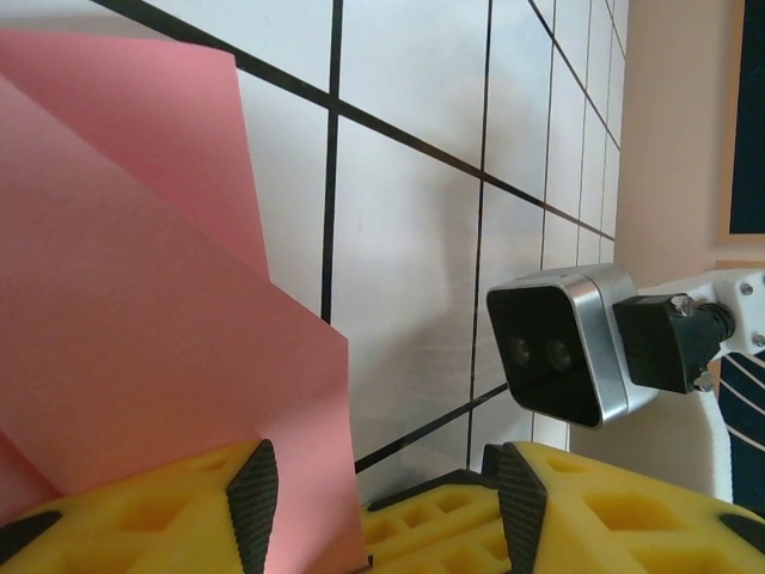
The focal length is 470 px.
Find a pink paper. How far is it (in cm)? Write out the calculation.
Pixel: (152, 352)
Endpoints: (55, 484), (232, 256)
Size in pixels = √((232 − 55)² + (484 − 256)²) = 289 px
Physical size ≈ 4.7 cm
Depth = focal length × physical size / size in pixels = 470 × 4.7 / 289 = 7.6 cm
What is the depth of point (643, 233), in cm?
57.1
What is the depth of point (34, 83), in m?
0.07
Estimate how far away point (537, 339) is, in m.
0.14
